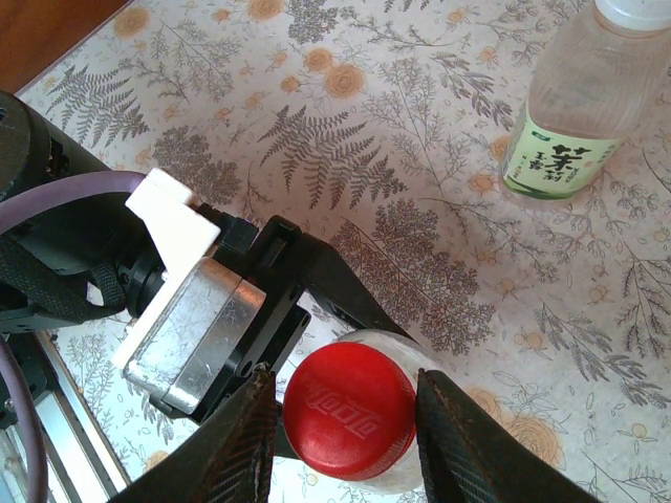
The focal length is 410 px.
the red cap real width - 3.0 centimetres
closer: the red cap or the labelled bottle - the red cap
